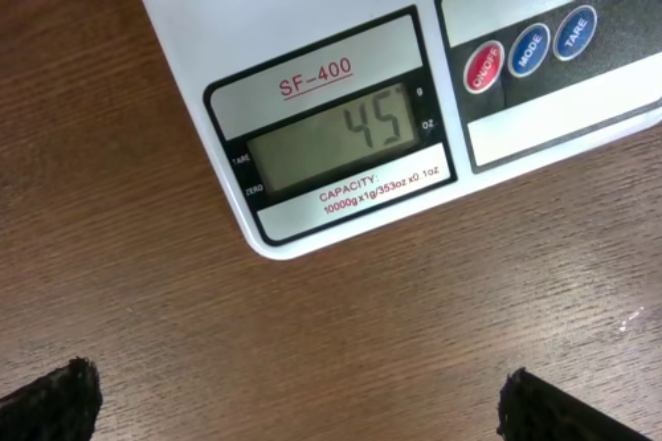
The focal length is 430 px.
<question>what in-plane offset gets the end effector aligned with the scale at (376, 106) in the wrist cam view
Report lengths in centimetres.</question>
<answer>right: 2.2 centimeters, up: 5.0 centimeters</answer>
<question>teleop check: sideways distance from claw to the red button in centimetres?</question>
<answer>right: 5.6 centimeters</answer>
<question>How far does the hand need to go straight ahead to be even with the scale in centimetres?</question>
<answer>approximately 7.0 centimeters</answer>
